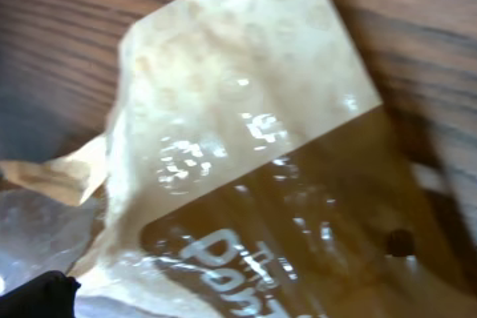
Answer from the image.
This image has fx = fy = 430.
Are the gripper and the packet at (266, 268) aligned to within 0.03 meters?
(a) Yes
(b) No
(a) Yes
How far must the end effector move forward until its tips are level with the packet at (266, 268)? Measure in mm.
17 millimeters.
